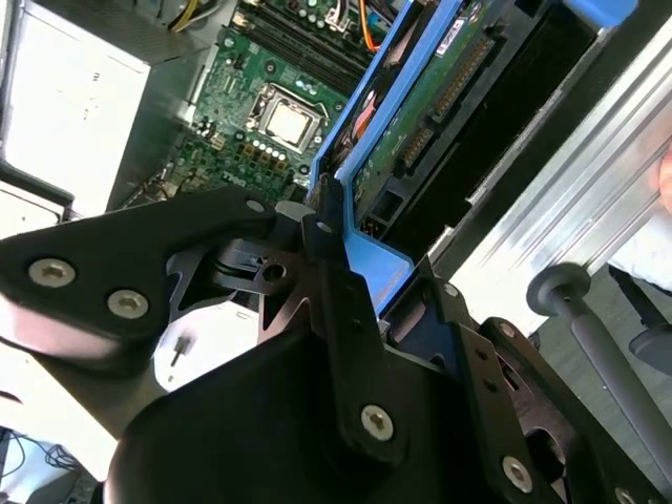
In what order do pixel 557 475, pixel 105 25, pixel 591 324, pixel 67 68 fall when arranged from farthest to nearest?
pixel 591 324
pixel 105 25
pixel 67 68
pixel 557 475

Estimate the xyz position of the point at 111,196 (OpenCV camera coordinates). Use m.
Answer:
(-0.169, -0.039, 0.313)

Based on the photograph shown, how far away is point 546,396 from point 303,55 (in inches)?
14.32

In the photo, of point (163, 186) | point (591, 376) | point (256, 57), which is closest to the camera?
point (256, 57)

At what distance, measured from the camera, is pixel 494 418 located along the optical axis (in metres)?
0.08

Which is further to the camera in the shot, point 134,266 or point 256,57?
point 256,57

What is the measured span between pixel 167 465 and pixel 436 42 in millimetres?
138

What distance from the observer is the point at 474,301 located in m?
0.55

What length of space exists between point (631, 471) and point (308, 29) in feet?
1.26

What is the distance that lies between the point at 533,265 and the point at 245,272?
501 mm

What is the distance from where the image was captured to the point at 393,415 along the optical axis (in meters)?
0.07

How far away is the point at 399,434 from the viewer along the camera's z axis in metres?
0.07

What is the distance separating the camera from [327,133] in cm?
42.5

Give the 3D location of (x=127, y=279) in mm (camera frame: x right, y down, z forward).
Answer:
(-37, 6, 73)

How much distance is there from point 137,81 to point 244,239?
0.22 metres

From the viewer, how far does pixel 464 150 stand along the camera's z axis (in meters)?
0.13

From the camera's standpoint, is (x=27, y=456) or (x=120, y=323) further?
(x=27, y=456)

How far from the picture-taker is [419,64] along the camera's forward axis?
13.9 cm

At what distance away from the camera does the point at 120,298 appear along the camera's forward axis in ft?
0.23

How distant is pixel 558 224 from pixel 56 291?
21.07 inches

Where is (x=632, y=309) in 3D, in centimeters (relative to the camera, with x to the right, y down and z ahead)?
(114.3, 23.2, 157.9)

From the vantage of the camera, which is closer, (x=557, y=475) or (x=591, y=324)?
(x=557, y=475)

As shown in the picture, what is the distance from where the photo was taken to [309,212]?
0.13 metres
